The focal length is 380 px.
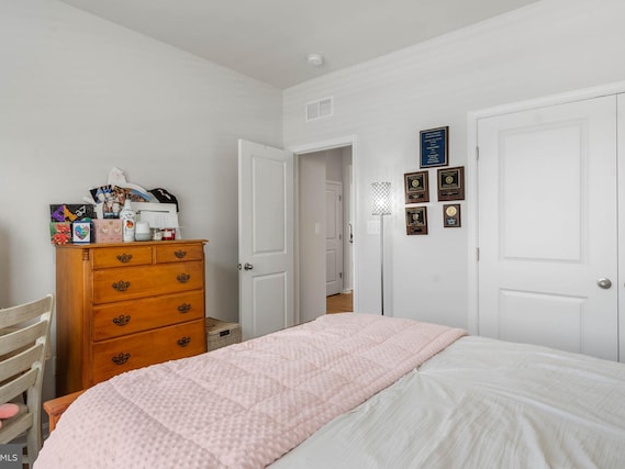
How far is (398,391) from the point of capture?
47.3 inches

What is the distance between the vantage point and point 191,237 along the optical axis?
3.25 metres

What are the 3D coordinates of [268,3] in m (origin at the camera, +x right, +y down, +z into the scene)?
(-0.30, -1.55, 2.54)

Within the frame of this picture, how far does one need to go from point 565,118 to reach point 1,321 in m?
3.29

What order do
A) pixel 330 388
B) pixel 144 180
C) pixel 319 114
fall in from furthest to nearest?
pixel 319 114, pixel 144 180, pixel 330 388

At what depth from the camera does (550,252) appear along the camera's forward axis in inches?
102

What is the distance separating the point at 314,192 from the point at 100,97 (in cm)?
251

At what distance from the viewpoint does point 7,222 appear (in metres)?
2.22

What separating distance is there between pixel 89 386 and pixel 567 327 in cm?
298

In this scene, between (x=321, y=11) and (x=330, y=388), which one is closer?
(x=330, y=388)

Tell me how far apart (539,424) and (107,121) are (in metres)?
3.00

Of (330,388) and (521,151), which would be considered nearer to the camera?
(330,388)

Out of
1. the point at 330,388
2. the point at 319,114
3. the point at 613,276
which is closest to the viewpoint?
the point at 330,388

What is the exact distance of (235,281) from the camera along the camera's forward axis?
3.67m

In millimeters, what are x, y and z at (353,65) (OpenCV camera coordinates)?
(373, -1566, 3522)

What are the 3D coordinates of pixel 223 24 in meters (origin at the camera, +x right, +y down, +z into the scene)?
(-0.66, -1.56, 2.79)

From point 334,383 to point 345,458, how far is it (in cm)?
35

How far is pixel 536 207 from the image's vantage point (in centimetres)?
266

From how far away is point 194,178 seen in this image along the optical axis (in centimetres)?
330

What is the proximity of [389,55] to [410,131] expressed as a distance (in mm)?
707

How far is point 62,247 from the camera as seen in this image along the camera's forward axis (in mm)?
2312

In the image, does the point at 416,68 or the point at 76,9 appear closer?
the point at 76,9

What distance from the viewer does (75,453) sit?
94cm
